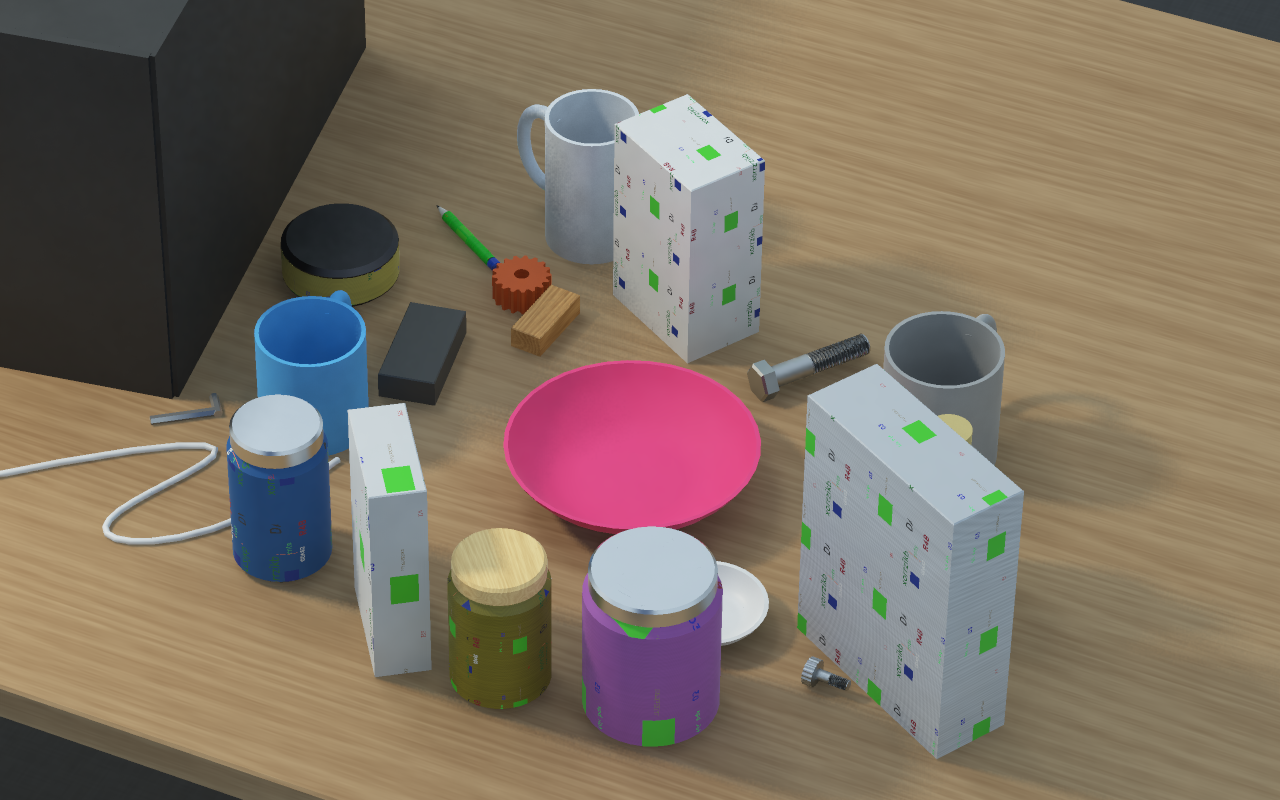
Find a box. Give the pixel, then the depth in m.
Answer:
(687, 227), 3.233 m

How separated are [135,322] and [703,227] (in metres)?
0.399

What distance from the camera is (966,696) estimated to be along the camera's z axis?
2991 mm

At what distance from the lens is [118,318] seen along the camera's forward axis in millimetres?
3239

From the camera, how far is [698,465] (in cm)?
322.1

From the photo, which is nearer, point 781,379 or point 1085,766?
point 1085,766

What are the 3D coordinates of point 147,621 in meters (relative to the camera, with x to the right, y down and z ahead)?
(-0.327, 0.147, 3.102)

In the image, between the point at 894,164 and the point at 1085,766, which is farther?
the point at 894,164

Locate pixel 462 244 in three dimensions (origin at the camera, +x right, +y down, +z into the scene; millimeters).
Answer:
(-130, -114, 3410)

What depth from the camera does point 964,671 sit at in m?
2.974

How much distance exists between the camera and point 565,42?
11.816 feet

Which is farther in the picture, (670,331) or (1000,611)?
(670,331)

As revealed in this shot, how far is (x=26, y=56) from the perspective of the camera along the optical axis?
3.110m

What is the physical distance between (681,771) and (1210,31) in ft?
2.996

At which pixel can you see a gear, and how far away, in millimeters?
(519, 283), 3345 millimeters

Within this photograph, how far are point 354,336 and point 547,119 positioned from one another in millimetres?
234

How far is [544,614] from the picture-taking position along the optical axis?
300.3 centimetres

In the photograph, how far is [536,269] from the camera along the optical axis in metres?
3.357

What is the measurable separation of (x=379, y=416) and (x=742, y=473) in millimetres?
291
